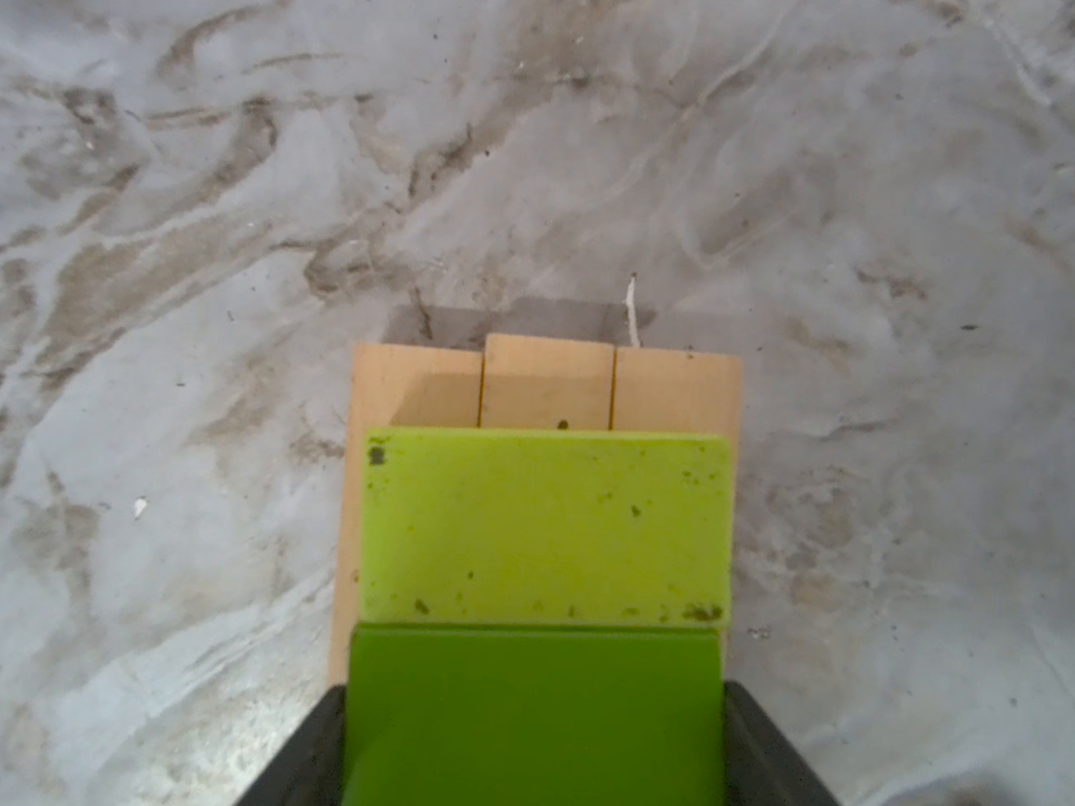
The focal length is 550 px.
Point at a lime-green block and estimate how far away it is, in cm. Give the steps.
Location: (511, 732)
Endpoints: (346, 728), (722, 733)
Apparent span = √((722 − 346)² + (733 − 728)²) = 376 px
True span ≈ 5.9 cm
Depth = focal length × true span / apparent span = 550 × 5.9 / 376 = 8.6 cm
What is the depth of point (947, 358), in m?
0.12
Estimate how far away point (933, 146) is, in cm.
12.2
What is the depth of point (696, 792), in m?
0.09
